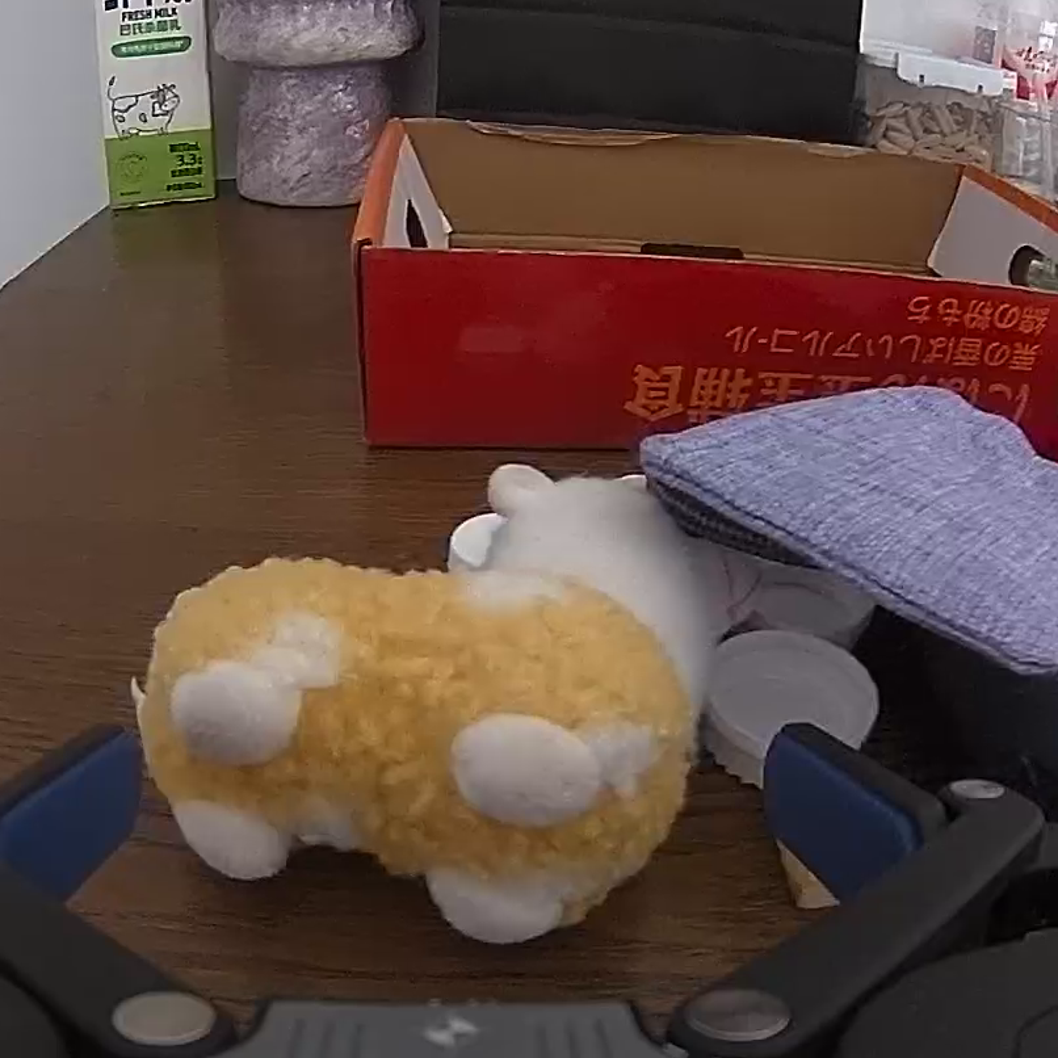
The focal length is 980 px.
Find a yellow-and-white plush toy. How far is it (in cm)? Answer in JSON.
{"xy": [422, 726], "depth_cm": 15.2}
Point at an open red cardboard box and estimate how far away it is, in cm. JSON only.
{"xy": [727, 348], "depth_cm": 30.5}
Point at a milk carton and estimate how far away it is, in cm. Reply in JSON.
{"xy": [148, 45], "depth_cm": 55.5}
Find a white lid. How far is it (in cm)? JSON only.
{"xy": [790, 696], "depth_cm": 20.6}
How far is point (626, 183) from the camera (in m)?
0.467
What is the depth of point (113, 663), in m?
0.237
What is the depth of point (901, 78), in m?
0.521
